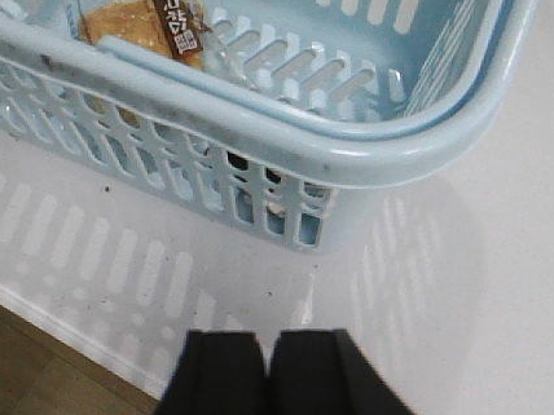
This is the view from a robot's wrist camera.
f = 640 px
Work out whether the bread at [137, 21] or the basket at [273, 132] is the more distant one.
[a] the bread
[b] the basket
Answer: a
Work out whether the surface at [361, 361] or the surface at [170, 230] is the more distant one.
[a] the surface at [361, 361]
[b] the surface at [170, 230]
Answer: b
Work out whether the surface at [491, 98] or the surface at [422, 34] is the more distant one.
[a] the surface at [422, 34]
[b] the surface at [491, 98]
Answer: a
Checking: how far is the surface at [170, 230] from the basket at [273, 132]?
[a] 0.374 m
[b] 0.197 m
Answer: b
